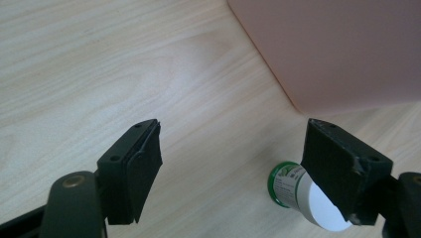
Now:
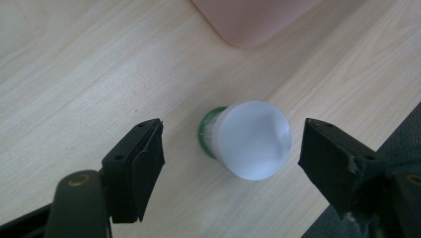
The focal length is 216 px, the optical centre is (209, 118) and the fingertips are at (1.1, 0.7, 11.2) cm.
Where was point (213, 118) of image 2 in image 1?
[289, 172]
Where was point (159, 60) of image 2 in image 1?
[244, 118]
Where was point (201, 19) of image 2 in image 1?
[279, 89]
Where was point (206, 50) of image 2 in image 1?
[280, 113]
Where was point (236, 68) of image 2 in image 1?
[302, 131]
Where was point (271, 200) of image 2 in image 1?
out of view
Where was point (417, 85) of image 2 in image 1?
out of view
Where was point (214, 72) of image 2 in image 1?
[285, 132]
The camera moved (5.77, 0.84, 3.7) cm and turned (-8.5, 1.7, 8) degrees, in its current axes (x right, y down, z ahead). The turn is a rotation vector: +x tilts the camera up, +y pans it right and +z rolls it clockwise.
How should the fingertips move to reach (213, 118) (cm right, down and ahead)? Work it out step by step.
In image 1: (289, 172)
Lens distortion: small
Without the rotation = (289, 172) rotated by (8.5, -1.7, -8) degrees = (284, 128)
Shift in x = 284 - 213 = 71 px
Pixels from centre = 284 - 209 = 75 px
Depth = (focal length * move right - pixels from centre * move ahead) / shift = (216 * 5.77 - 75 * 3.7) / 71 = (1246.32 - 277.5) / 71 = 968.82 / 71 = 13.6 cm
Right of the camera = (x - centre x) * depth / focal length = (213 - 209) * 13.6 / 216 = 0.3 cm
Down from the camera = (y - centre y) * depth / focal length = (118 - 118) * 13.6 / 216 = 0.0 cm
From the fingertips = (right, down, depth) - fingertips = (0.3, 0.0, 13.6) - (1.1, 0.7, 11.2) = (-0.8, -0.7, 2.4) cm
Would the fingertips close on that exact spot? no
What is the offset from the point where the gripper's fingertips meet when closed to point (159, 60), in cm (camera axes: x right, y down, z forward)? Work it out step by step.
In image 1: (244, 118)
Lens distortion: small
Without the rotation = (244, 118) rotated by (8.5, -1.7, -8) degrees = (235, 81)
Shift in x = 235 - 159 = 76 px
Pixels from centre = 235 - 209 = 26 px
Depth = (focal length * move right - pixels from centre * move ahead) / shift = (216 * 5.77 - 26 * 3.7) / 76 = (1246.32 - 96.2) / 76 = 1150.12 / 76 = 15.1 cm
Right of the camera = (x - centre x) * depth / focal length = (159 - 209) * 15.1 / 216 = -3.5 cm
Down from the camera = (y - centre y) * depth / focal length = (60 - 118) * 15.1 / 216 = -4.1 cm
From the fingertips = (right, down, depth) - fingertips = (-3.5, -4.1, 15.1) - (1.1, 0.7, 11.2) = (-4.6, -4.8, 3.9) cm
Would the fingertips close on that exact spot? no
